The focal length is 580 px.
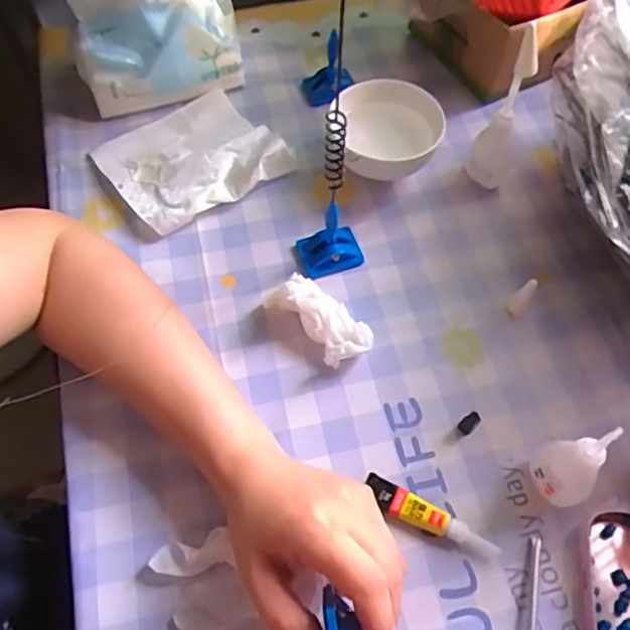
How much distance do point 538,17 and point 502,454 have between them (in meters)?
0.35

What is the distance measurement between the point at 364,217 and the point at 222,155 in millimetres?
125

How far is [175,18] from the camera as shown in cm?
49.1

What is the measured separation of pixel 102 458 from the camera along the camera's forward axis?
0.37 meters

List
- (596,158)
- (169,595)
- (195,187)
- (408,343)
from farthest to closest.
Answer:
(195,187) → (408,343) → (596,158) → (169,595)

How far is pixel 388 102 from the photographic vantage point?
47.8 cm

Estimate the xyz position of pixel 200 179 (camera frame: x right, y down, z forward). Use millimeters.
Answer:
(-91, -108, 465)

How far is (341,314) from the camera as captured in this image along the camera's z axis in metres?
0.40

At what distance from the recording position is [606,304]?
0.43 m

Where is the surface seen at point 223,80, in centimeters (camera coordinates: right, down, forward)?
(-8.1, -21.0, 52.2)

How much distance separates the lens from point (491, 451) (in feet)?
1.22

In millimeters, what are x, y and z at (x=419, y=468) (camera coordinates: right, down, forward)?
(65, 96, 366)

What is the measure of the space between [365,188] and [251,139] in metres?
0.10

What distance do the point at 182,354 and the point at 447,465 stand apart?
0.18 metres

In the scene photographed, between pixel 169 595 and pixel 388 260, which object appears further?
pixel 388 260

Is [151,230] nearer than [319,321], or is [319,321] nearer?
[319,321]

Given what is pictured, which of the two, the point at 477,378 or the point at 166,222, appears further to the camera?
the point at 166,222

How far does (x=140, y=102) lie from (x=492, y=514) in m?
0.42

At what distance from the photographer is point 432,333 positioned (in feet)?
1.36

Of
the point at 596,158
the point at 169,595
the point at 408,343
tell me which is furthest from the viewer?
the point at 408,343

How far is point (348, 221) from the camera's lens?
0.47m

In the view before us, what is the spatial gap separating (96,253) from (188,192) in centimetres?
9.5

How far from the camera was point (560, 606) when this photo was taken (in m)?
0.33
